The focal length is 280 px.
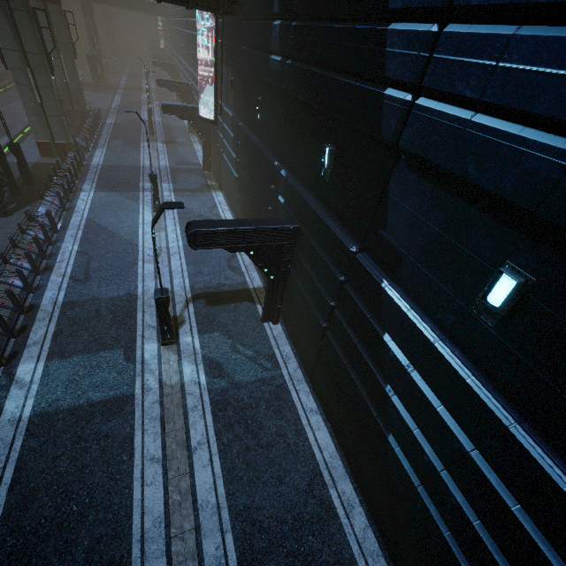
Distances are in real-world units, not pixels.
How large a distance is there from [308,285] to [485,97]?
21.2 feet

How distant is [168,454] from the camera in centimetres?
812

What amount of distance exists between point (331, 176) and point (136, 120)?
3590 centimetres

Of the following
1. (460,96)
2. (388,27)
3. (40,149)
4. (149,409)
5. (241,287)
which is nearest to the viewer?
(460,96)

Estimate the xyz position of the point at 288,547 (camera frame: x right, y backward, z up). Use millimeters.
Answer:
(143, -7020, -6570)

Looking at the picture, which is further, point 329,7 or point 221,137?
point 221,137

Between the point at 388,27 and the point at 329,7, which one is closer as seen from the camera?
the point at 388,27

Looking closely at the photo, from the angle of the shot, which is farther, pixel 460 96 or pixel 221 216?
pixel 221 216

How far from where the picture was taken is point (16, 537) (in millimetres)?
6441

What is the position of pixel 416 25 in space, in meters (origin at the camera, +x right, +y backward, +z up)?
(2.21, -4.70, 4.28)

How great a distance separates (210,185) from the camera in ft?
75.0

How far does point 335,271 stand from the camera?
7797 millimetres

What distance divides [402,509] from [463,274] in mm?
5734

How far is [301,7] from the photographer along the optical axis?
792 centimetres

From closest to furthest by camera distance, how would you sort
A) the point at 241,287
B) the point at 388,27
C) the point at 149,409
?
the point at 388,27 → the point at 149,409 → the point at 241,287

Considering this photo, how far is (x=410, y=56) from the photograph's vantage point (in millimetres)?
4785

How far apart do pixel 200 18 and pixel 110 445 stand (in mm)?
30582

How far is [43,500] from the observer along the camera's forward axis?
6.98m

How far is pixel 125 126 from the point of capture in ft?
103

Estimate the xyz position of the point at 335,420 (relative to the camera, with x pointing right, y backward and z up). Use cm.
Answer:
(169, -909, -442)

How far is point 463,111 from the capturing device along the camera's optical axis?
412 centimetres

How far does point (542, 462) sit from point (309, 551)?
20.1 ft

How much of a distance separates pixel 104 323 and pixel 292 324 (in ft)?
24.5
